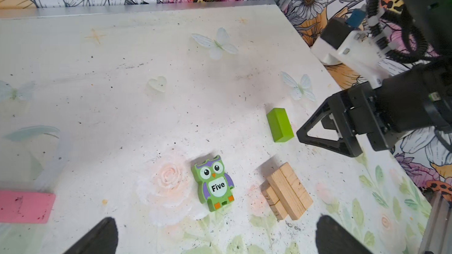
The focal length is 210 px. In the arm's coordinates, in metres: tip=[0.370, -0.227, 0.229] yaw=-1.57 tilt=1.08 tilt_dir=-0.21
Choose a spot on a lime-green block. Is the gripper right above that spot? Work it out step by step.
Lime-green block: at (279, 122)
Going straight down, the gripper lands at: (154, 247)
Gap right in the image ≈ 0.207 m
Gap up in the image ≈ 0.198 m
Image right, in the arm's axes = (cos(yaw), sin(yaw)) = (cos(-1.57), sin(-1.57)) = (0.001, -1.000)
Image up, in the arm's axes = (-sin(yaw), cos(yaw)) = (1.000, 0.001)
Move = gap right × image right + gap up × image up = 0.207 × (0.001, -1.000) + 0.198 × (1.000, 0.001) = (0.198, -0.207) m
Goal = tip + move = (0.370, -0.227) + (0.198, -0.207) = (0.568, -0.434) m
Distance to move = √(0.198² + (-0.207)²) = 0.286 m
Lined up (within 0.02 m)? 0.286 ≥ 0.02, so no
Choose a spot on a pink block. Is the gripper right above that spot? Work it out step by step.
Pink block: at (5, 206)
Going straight down, the gripper lands at: (154, 247)
Gap right in the image ≈ -0.162 m
Gap up in the image ≈ 0.033 m
Image right, in the arm's axes = (cos(yaw), sin(yaw)) = (cos(-1.57), sin(-1.57)) = (0.001, -1.000)
Image up, in the arm's axes = (-sin(yaw), cos(yaw)) = (1.000, 0.001)
Move = gap right × image right + gap up × image up = -0.162 × (0.001, -1.000) + 0.033 × (1.000, 0.001) = (0.033, 0.162) m
Goal = tip + move = (0.370, -0.227) + (0.033, 0.162) = (0.403, -0.065) m
Distance to move = √(0.033² + 0.162²) = 0.165 m
Lined up (within 0.02 m)? 0.165 ≥ 0.02, so no
